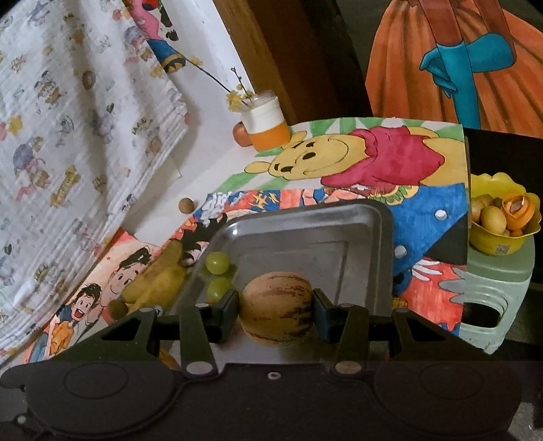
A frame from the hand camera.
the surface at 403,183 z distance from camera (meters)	0.248
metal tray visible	1
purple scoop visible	0
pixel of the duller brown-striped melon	276,309
